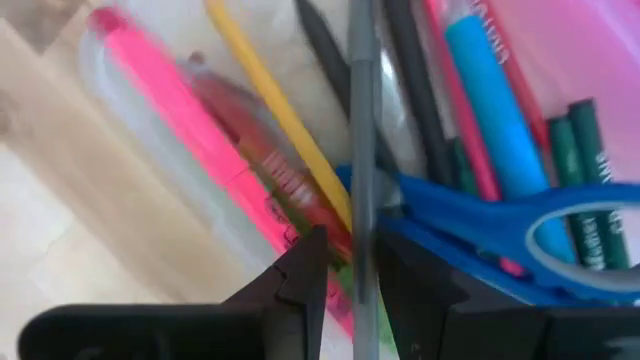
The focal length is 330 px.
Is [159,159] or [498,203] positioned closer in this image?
[498,203]

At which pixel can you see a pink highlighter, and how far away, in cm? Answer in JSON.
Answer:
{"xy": [204, 138], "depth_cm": 9.8}

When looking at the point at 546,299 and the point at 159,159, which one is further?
the point at 159,159

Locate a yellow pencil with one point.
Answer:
(279, 114)

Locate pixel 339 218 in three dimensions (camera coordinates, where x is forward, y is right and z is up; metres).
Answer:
(0.109, 0.006, -0.012)

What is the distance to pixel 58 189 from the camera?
0.501ft

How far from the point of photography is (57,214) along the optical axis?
0.15 meters

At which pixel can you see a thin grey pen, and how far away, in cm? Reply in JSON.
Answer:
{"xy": [365, 161], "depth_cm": 10.4}

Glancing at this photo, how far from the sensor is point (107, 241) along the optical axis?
154 mm

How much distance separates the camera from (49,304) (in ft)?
0.53

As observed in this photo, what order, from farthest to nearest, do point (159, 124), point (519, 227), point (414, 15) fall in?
1. point (159, 124)
2. point (414, 15)
3. point (519, 227)

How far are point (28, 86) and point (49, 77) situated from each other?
1.2 cm

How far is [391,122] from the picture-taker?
4.85 inches

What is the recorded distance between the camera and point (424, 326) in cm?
6.8

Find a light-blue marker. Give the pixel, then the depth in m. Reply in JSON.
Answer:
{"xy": [495, 95], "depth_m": 0.104}

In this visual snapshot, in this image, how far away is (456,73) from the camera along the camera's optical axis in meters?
0.11

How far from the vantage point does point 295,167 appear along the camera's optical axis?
0.11 metres

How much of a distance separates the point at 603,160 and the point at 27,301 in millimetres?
257

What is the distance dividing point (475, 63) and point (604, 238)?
0.242 feet

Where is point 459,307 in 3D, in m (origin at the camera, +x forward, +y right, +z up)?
(0.058, 0.025, -0.022)

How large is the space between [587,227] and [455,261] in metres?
0.05
